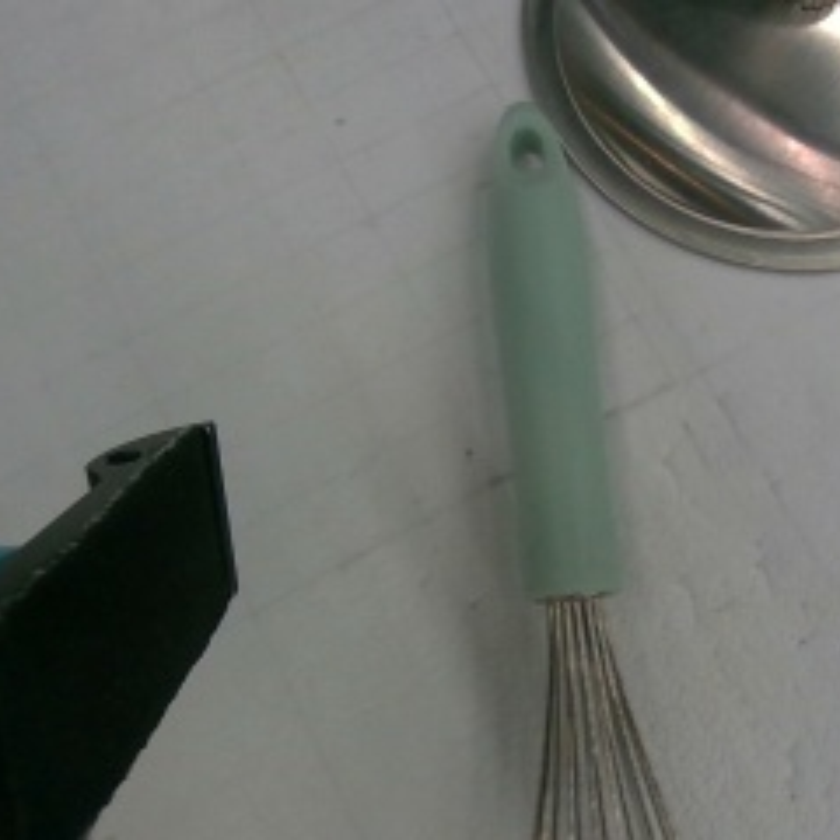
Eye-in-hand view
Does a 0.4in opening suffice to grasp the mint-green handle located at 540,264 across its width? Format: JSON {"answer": false}
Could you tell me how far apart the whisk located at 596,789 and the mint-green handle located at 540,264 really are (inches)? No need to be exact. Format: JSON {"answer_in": 5}
